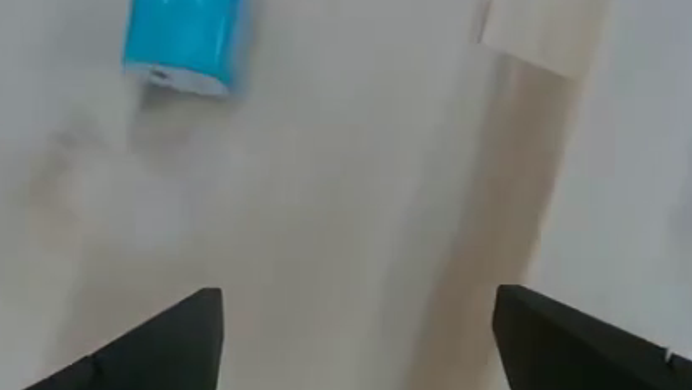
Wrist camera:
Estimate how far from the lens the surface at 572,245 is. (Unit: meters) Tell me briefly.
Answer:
The surface at 572,245 sits 0.183 meters from the camera.
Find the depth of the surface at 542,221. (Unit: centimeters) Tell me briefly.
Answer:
The depth of the surface at 542,221 is 18.2 centimeters.
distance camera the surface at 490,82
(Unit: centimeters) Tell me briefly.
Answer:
The surface at 490,82 is at a depth of 18.0 centimeters.
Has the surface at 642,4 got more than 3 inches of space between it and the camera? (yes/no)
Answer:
yes
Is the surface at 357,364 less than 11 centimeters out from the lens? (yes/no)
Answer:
no
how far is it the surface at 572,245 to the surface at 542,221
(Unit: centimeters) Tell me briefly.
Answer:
The distance separating the surface at 572,245 and the surface at 542,221 is roughly 1.3 centimeters.
